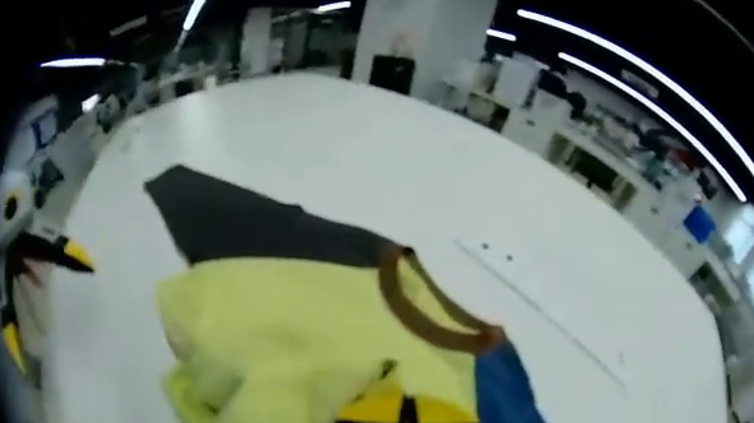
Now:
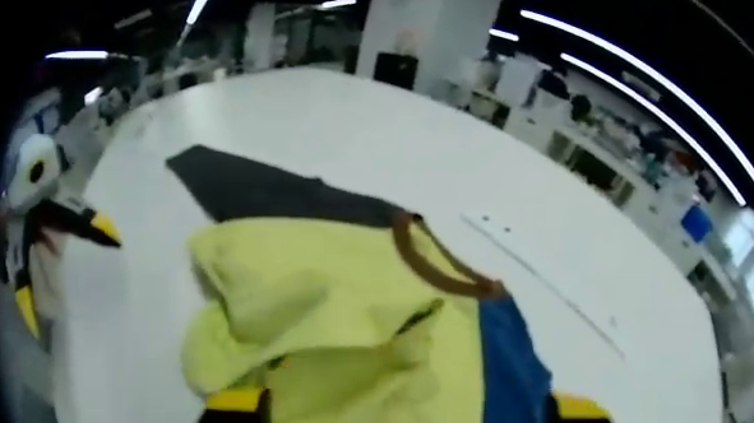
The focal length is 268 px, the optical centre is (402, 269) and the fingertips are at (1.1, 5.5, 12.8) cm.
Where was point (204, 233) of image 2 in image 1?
[173, 280]
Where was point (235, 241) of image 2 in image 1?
[205, 289]
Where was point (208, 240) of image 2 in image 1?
[176, 288]
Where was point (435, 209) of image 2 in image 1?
[428, 237]
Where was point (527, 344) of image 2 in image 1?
[528, 401]
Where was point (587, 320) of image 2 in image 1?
[593, 359]
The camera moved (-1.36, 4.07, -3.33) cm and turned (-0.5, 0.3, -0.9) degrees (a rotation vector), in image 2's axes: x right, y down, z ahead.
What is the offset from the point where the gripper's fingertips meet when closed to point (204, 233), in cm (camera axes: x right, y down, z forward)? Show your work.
In image 1: (173, 280)
Lens distortion: too large to triangulate
Depth ≈ 21.7 cm
Right of the camera ≈ -20.2 cm
Down from the camera ≈ -3.7 cm
From the fingertips = (right, down, depth) − fingertips = (-20.2, -3.7, 21.7) − (1.1, 5.5, 12.8) = (-21.3, -9.2, 8.9) cm
Between the fingers? no
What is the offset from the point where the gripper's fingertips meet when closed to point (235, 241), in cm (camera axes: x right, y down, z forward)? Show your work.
In image 1: (205, 289)
Lens distortion: too large to triangulate
Depth ≈ 22.1 cm
Right of the camera ≈ -16.2 cm
Down from the camera ≈ -2.7 cm
From the fingertips = (right, down, depth) − fingertips = (-16.2, -2.7, 22.1) − (1.1, 5.5, 12.8) = (-17.3, -8.2, 9.3) cm
Between the fingers? no
